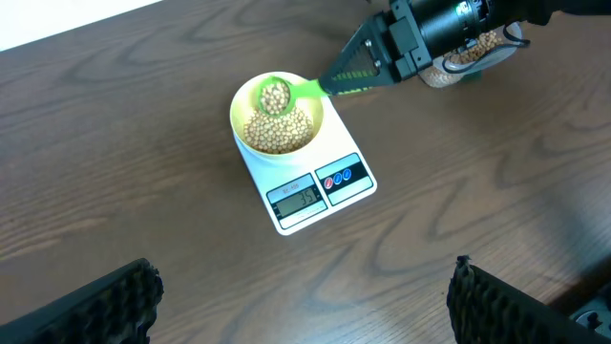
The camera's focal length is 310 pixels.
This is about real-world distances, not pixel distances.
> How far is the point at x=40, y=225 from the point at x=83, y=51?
28.7 cm
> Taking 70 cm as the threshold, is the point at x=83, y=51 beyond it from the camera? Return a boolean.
false
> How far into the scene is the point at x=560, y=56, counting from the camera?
55.2 cm
